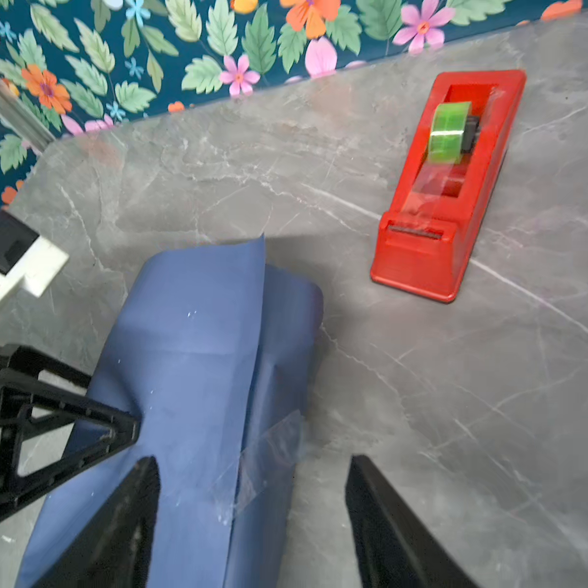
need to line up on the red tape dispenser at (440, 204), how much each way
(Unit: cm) The horizontal and vertical correction to target the red tape dispenser at (440, 204) is 13.0 cm to the right and 3.3 cm up.
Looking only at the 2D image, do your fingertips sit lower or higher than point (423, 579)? The fingertips are higher in the 2D image.
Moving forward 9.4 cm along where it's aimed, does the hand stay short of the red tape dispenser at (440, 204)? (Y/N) Y
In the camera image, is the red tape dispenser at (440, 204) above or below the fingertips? The red tape dispenser at (440, 204) appears above the fingertips in the camera image.
